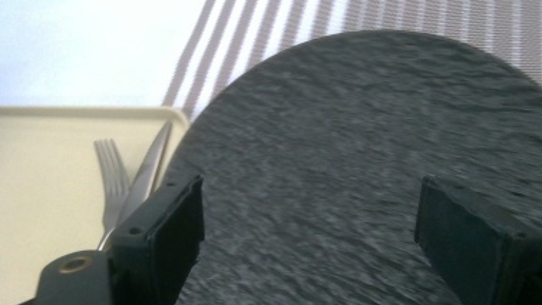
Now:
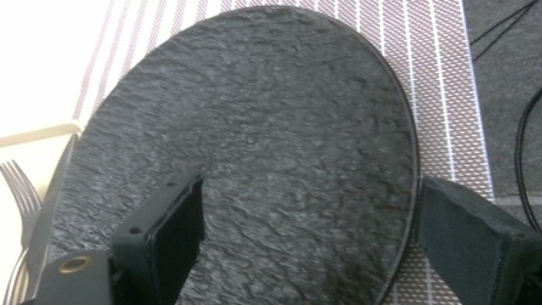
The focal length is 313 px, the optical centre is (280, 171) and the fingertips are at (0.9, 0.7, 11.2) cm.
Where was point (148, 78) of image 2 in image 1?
[268, 81]
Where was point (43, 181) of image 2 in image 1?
[134, 164]
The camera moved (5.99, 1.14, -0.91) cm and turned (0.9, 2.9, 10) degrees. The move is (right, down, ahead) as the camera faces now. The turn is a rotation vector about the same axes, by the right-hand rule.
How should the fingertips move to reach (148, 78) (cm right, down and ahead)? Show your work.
Same point in image 1: (268, 81)
Lens distortion: small
Without the rotation = (268, 81) rotated by (-0.9, -2.9, -10) degrees = (237, 91)
Disparity in x = 237 - 148 = 89 px
Pixels from centre = 237 - 280 = -43 px
Depth = (focal length * move right - pixels from centre * move ahead) / disparity = (313 * 5.99 - (-43) * (-0.91)) / 89 = (1874.87 - 39.13) / 89 = 1835.74 / 89 = 20.6 cm
Right of the camera = (x - centre x) * depth / focal length = (148 - 280) * 20.6 / 313 = -8.7 cm
Down from the camera = (y - centre y) * depth / focal length = (78 - 171) * 20.6 / 313 = -6.1 cm
Offset = (right, down, depth) - fingertips = (-8.7, -6.1, 20.6) - (0.9, 0.7, 11.2) = (-9.6, -6.8, 9.4) cm
Between the fingers? no
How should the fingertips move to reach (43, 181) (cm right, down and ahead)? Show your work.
Same point in image 1: (134, 164)
Lens distortion: small
Without the rotation = (134, 164) rotated by (-0.9, -2.9, -10) degrees = (116, 196)
Disparity in x = 116 - 43 = 73 px
Pixels from centre = 116 - 280 = -164 px
Depth = (focal length * move right - pixels from centre * move ahead) / disparity = (313 * 5.99 - (-164) * (-0.91)) / 73 = (1874.87 - 149.24) / 73 = 1725.63 / 73 = 23.6 cm
Right of the camera ≈ -18.1 cm
Down from the camera ≈ 0.7 cm
Offset = (right, down, depth) - fingertips = (-18.1, 0.7, 23.6) - (0.9, 0.7, 11.2) = (-19.0, 0.0, 12.4) cm
Between the fingers? no
